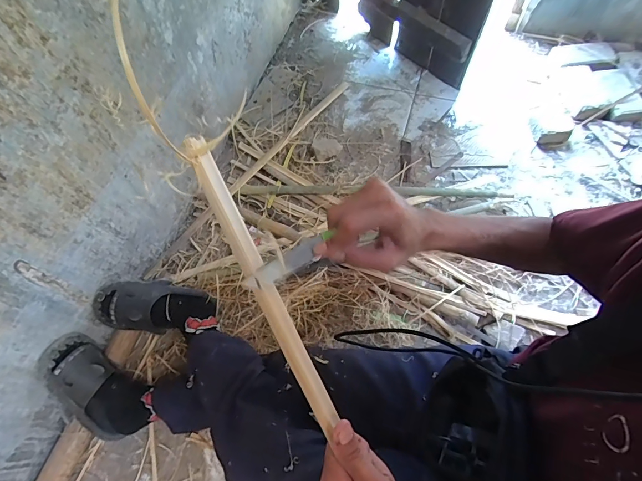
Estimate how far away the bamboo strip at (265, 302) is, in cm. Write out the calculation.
Edge pixels: (189, 138), (332, 428)
Actual span ≈ 28.8 cm
Span in pixels = √((332 - 189)² + (428 - 138)²) = 323 px
Focal length ≈ 350 px
Depth = focal length · actual span / span in pixels = 350 · 28.8 / 323 = 31.2 cm
